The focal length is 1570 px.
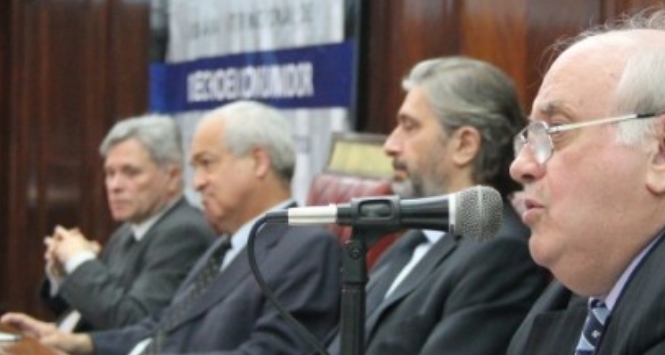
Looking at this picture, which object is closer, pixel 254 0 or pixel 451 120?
pixel 451 120

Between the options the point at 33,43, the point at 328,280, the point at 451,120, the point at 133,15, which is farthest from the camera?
the point at 33,43

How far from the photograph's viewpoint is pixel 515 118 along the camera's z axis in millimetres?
3139

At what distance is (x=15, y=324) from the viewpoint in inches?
164

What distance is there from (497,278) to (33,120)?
587 cm

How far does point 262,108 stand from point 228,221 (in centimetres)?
32

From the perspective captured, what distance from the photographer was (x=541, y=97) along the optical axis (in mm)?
1808

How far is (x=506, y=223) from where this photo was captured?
279 cm

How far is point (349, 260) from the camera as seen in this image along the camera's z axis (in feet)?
5.78

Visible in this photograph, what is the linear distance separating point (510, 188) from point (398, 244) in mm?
331

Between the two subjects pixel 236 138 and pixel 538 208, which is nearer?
pixel 538 208

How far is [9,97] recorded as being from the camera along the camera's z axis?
8.81 meters

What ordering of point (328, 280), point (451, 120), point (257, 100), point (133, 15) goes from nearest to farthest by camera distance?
1. point (451, 120)
2. point (328, 280)
3. point (257, 100)
4. point (133, 15)

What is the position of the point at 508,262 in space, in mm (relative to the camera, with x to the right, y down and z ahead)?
(308, 149, 2729)

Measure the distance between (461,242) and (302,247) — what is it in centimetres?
83

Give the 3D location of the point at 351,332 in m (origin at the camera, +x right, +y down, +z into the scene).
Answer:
(0.02, 0.18, 1.77)

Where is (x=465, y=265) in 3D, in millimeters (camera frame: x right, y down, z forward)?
(235, 156, 2757)

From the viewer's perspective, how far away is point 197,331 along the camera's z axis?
3899mm

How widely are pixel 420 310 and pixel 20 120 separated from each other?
19.5 feet

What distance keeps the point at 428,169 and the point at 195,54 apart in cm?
292

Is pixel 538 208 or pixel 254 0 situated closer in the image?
pixel 538 208

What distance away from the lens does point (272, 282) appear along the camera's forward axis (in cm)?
363

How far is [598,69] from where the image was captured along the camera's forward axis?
1756 mm
